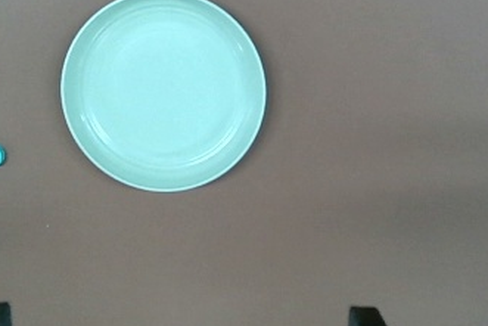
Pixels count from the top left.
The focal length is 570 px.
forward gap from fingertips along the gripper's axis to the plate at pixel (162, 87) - 0.418 m.
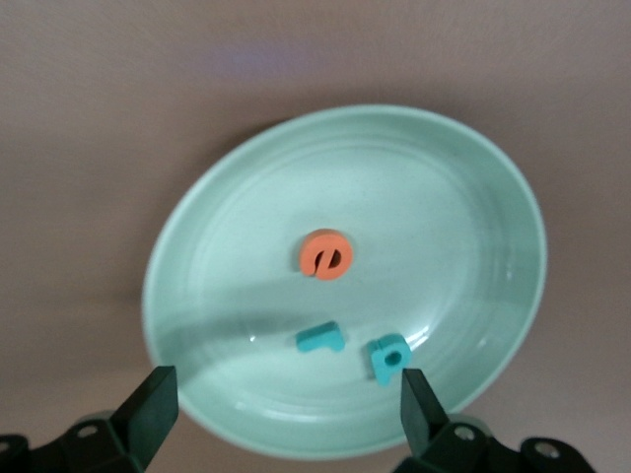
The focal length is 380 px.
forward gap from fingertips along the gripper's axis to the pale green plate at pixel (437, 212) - 0.040 m.
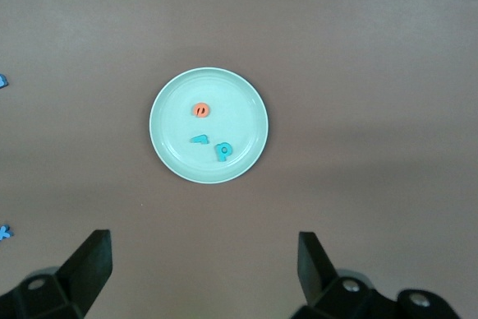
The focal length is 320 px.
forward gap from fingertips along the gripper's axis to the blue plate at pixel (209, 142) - 0.396 m.
